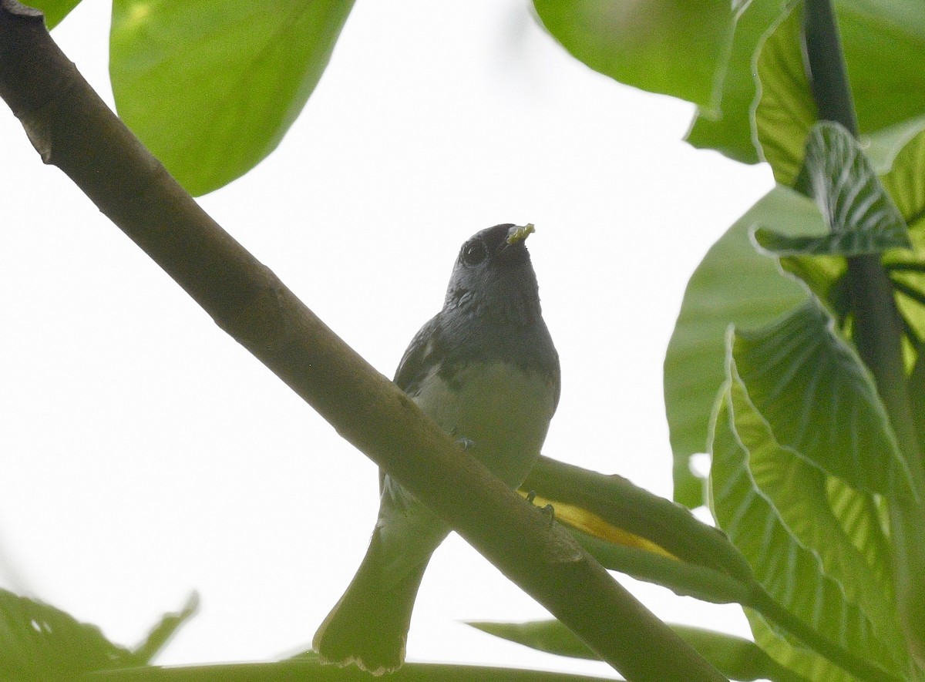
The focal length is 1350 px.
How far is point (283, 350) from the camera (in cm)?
22.9
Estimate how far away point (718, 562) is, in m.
0.280
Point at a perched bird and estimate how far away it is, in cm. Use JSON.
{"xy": [472, 406], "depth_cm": 37.1}
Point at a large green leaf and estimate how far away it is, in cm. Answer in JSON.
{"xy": [717, 309], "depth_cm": 35.4}
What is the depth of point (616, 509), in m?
0.288
